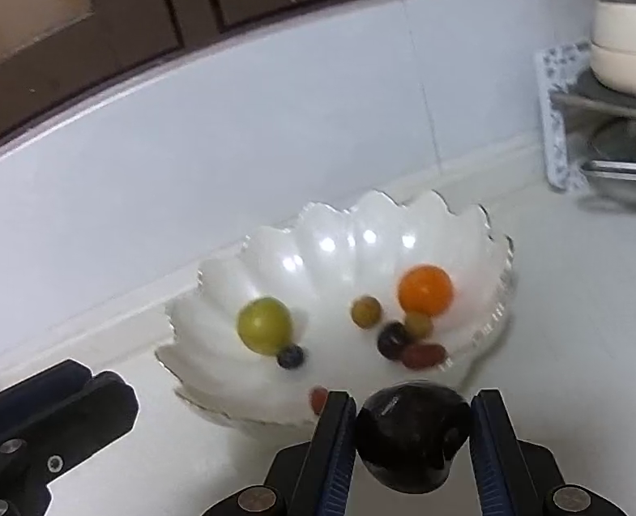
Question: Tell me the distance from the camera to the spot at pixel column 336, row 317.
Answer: Somewhere near 44.5 centimeters.

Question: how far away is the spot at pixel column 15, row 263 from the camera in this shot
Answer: Maybe 45.8 centimeters.

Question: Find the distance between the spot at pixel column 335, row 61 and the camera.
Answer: Somewhere near 46.2 centimeters.

